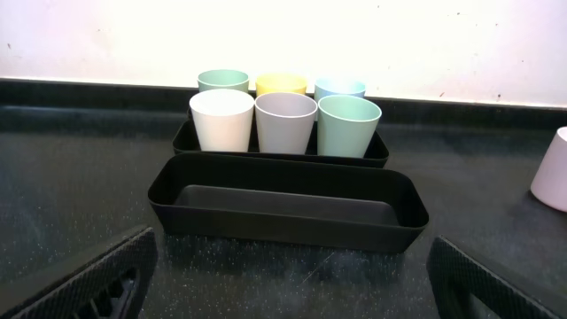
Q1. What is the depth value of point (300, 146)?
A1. 13.6in

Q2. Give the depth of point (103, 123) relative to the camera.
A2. 18.0in

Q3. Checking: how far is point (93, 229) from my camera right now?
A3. 10.9in

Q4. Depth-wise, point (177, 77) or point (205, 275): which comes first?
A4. Point (205, 275)

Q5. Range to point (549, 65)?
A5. 18.0in

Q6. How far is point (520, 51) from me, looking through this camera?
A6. 17.5in

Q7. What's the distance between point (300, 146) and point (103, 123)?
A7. 13.0in

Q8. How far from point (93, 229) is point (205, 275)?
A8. 5.0in

